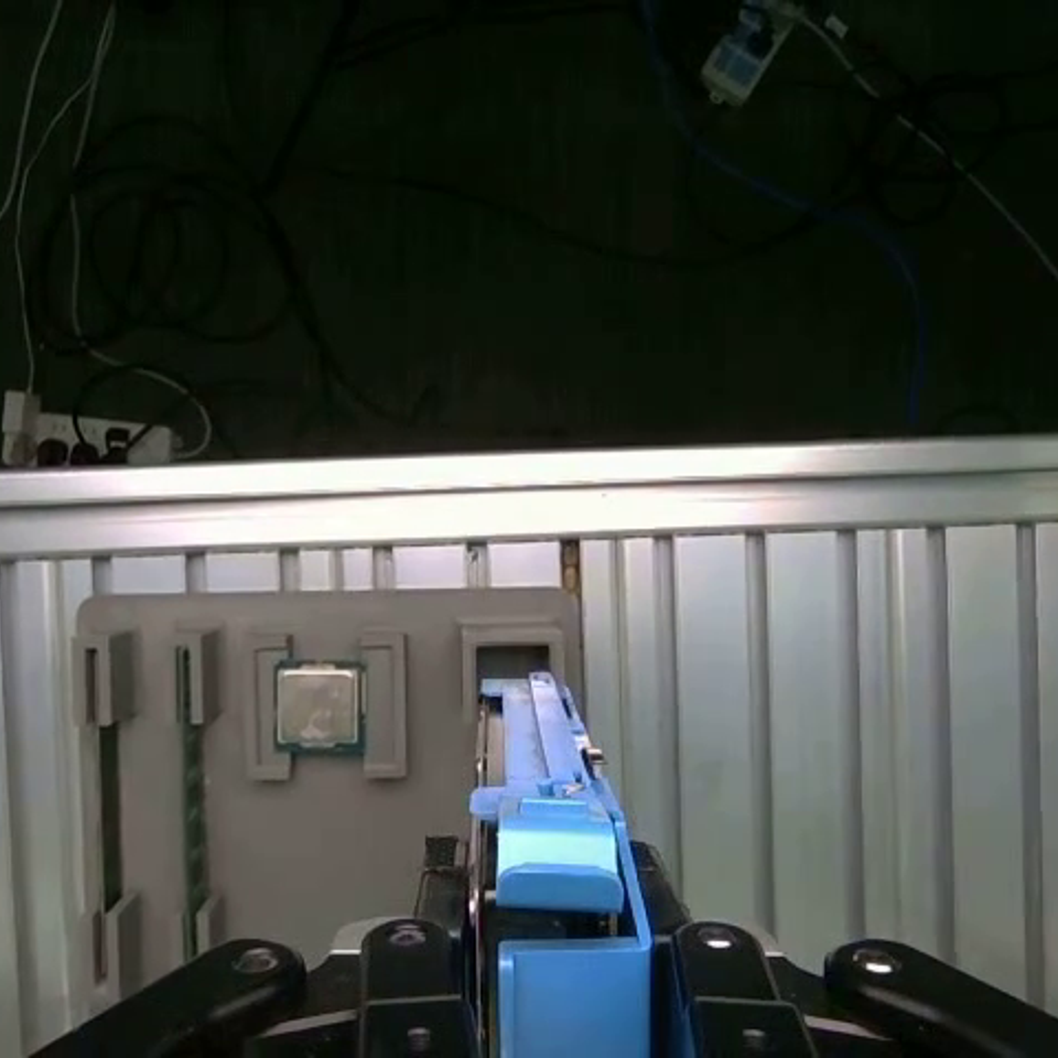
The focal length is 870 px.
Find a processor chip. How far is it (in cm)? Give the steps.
Pixel: (316, 693)
Edges: (319, 664), (319, 750)
Size in pixels = 750 − 664 = 86 px
True size ≈ 3.5 cm
Distance = focal length × true size ÷ size in pixels = 870 × 3.5 ÷ 86 = 35.4 cm
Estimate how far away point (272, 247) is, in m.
1.206
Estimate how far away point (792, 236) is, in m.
1.223
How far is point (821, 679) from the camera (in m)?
0.378
